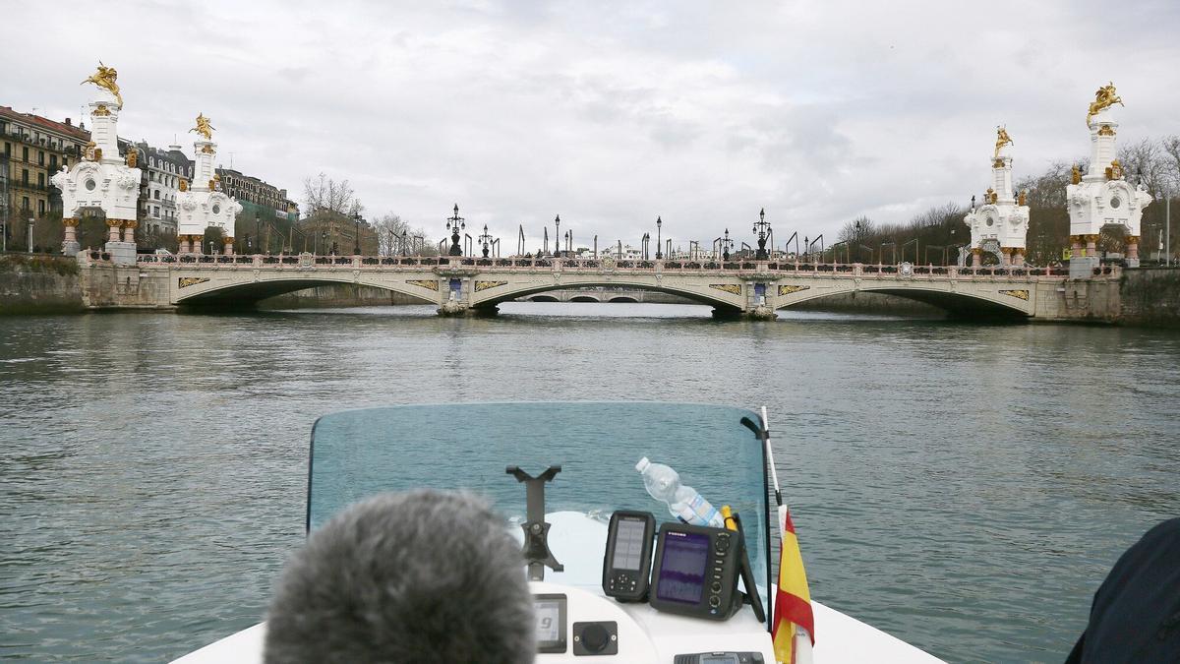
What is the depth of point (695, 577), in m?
2.744
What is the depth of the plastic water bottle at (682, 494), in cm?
294.1
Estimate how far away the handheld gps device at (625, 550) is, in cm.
281.4
